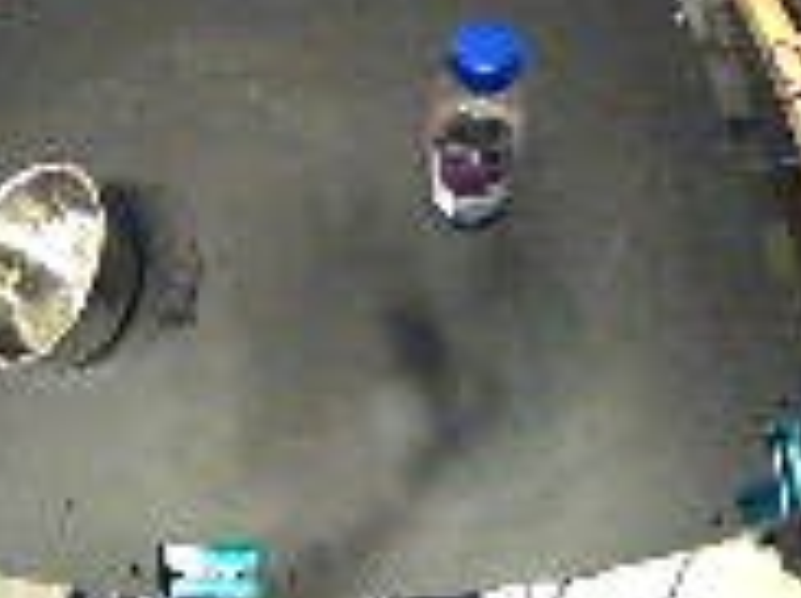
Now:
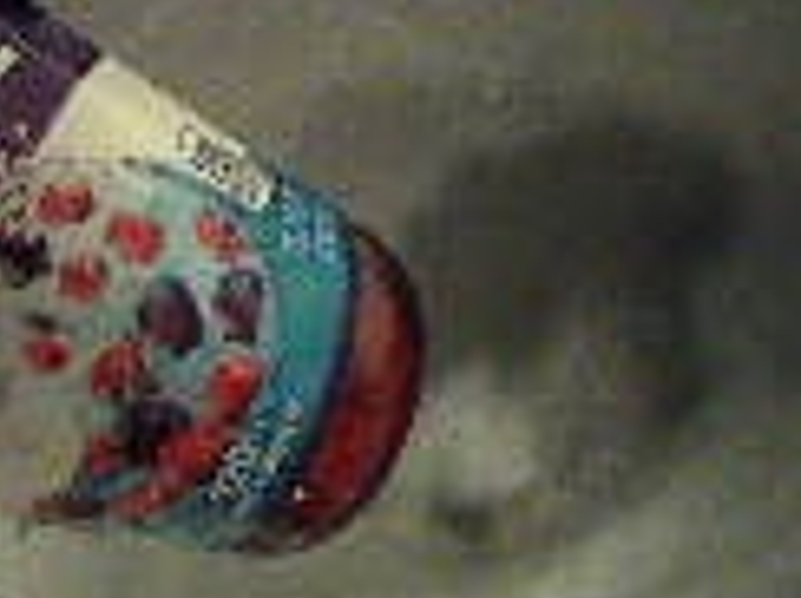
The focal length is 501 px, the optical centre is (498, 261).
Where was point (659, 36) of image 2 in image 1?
[418, 49]
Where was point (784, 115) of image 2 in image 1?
hidden
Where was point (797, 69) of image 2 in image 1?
hidden
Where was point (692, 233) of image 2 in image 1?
hidden
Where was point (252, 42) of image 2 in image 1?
[170, 111]
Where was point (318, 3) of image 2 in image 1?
[207, 78]
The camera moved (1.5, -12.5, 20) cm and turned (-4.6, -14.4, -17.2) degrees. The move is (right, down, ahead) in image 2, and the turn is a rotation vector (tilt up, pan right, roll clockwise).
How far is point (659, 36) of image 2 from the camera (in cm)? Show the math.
Same point in image 1: (418, 49)
Lens distortion: too large to triangulate
Depth by eye ≈ 30.1 cm
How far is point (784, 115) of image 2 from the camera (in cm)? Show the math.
Same point in image 1: hidden, so can't triangulate
Depth by eye ≈ 28.2 cm
